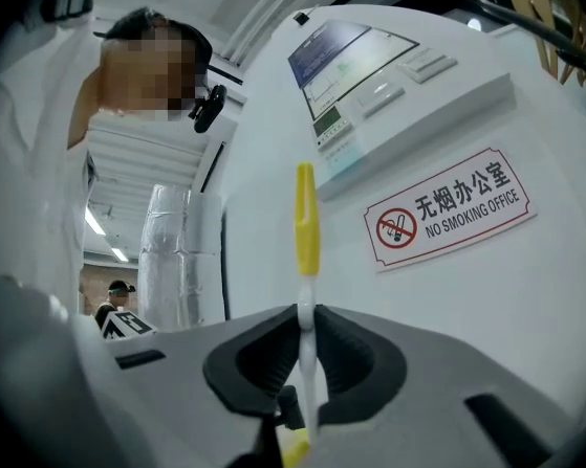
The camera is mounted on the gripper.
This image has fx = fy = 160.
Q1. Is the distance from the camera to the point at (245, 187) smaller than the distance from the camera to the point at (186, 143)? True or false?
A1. True

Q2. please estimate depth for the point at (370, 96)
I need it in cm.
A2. 21.2

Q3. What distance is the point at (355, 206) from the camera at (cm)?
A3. 28.4

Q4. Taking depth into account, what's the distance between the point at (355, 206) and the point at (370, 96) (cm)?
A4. 21.5

